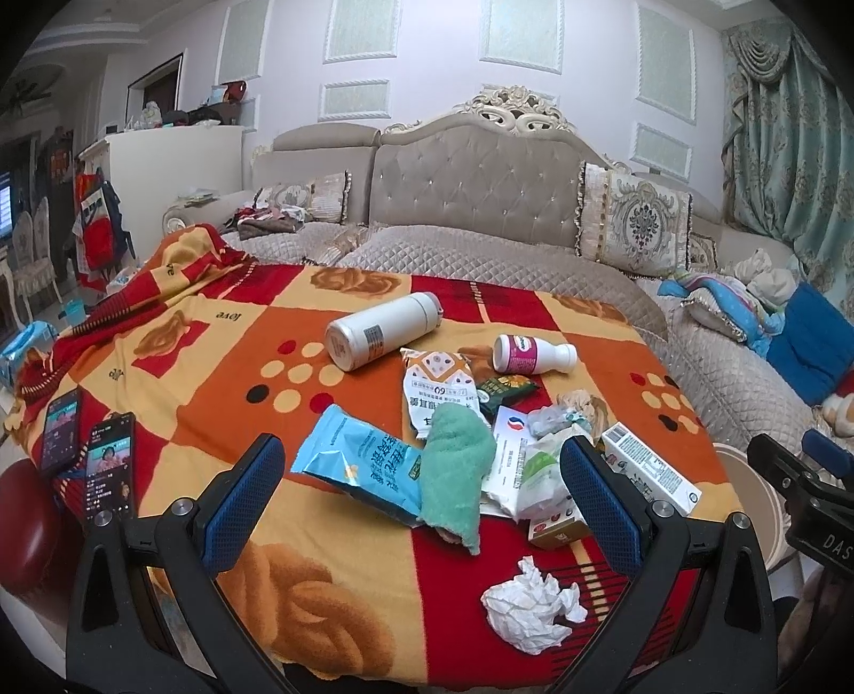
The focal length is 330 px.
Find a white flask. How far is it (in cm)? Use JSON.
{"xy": [381, 330], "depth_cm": 39.5}
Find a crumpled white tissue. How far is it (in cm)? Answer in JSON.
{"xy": [531, 606], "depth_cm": 15.2}
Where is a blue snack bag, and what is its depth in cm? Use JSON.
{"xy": [360, 467], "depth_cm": 21.0}
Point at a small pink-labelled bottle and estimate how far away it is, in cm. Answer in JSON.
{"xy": [531, 354], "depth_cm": 39.3}
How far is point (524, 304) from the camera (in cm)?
61.7
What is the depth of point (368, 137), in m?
1.59
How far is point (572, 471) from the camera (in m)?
0.10
